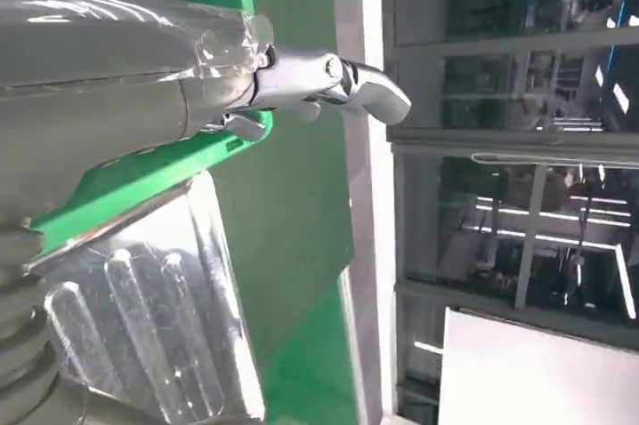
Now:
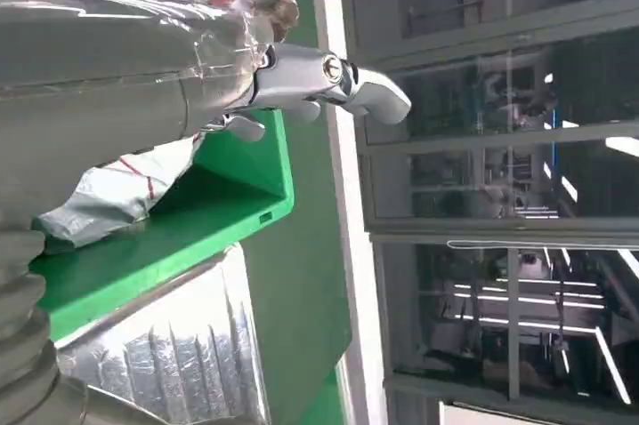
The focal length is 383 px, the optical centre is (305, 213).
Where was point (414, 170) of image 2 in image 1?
[447, 74]
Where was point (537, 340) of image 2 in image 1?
[555, 253]
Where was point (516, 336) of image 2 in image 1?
[531, 249]
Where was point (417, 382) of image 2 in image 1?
[428, 289]
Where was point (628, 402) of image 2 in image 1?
[633, 316]
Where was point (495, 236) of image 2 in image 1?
[525, 151]
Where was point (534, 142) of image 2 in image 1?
[589, 45]
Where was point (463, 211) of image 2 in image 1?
[495, 122]
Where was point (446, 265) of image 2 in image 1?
[470, 177]
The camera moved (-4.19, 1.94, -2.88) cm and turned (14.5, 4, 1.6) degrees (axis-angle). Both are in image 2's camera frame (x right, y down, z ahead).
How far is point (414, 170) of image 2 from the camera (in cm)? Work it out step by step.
Same point in image 1: (447, 74)
Lens distortion: small
Corrected for the turn = (447, 74) rotated by (-14.5, -4, -1.6) degrees = (408, 175)
Parallax in x = 408 - 414 = -6 px, too small to triangulate
Depth ~ 182.1 cm
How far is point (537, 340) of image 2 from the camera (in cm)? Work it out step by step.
Same point in image 1: (555, 253)
Lens distortion: small
Corrected for the turn = (555, 253) rotated by (-14.5, -4, -1.6) degrees = (534, 345)
Parallax in y = 345 - 340 = 5 px, too small to triangulate
Depth ~ 175.2 cm
